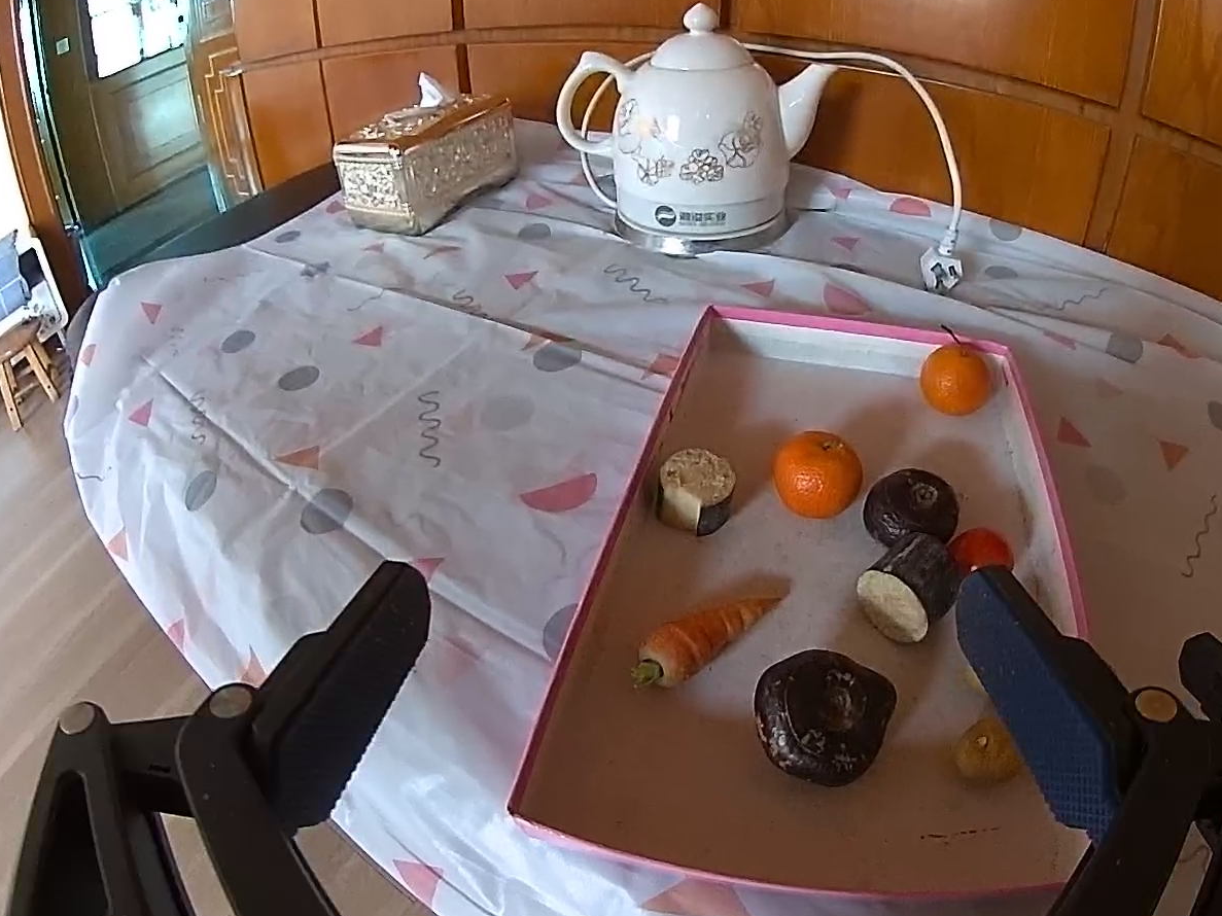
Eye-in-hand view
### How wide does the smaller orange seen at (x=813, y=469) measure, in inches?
1.5 inches

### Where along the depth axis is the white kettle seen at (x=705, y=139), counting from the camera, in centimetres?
45.3 centimetres

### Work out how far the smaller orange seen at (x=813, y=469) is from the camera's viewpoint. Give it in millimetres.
262 millimetres

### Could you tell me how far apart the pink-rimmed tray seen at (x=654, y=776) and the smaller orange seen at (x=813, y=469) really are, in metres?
0.140 metres

